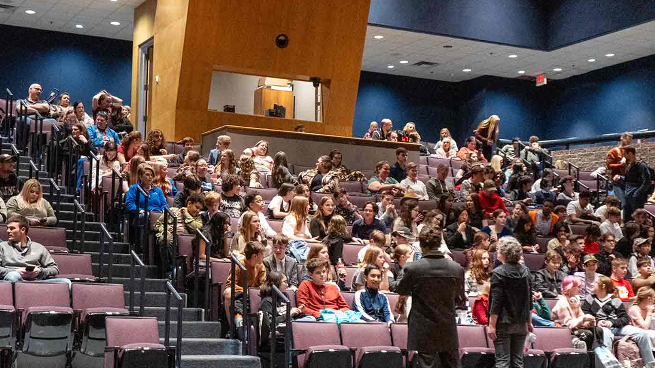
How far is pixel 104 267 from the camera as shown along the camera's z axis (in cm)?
845

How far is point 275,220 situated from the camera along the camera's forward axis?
9719 mm

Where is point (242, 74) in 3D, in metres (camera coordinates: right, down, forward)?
(-1.49, -1.92, 15.37)

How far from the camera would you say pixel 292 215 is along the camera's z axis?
9.03 metres

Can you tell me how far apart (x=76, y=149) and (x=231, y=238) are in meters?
2.83

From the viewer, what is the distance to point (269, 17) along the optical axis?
14894mm

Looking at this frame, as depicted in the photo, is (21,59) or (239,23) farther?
(21,59)

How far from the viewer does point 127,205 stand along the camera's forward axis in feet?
29.3

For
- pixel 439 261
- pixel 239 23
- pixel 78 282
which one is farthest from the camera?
pixel 239 23

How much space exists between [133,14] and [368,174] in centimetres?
595

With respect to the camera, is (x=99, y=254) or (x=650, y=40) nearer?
(x=99, y=254)

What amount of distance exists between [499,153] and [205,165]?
822cm

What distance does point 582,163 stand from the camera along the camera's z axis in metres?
19.1

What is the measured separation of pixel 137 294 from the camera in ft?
26.5

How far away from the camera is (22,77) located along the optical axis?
58.0 ft

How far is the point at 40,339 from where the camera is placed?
6.55 meters

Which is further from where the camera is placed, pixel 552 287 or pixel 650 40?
pixel 650 40

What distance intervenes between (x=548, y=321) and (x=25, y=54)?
1291 cm

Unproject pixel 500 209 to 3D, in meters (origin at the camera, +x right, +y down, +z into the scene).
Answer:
(2.14, 0.31, 11.12)

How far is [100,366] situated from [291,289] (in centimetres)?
177

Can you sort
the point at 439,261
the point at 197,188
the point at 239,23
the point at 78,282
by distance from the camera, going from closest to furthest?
the point at 439,261, the point at 78,282, the point at 197,188, the point at 239,23

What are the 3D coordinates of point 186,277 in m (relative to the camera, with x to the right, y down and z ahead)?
(-1.31, 0.87, 8.19)

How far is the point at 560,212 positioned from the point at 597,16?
6.10 metres
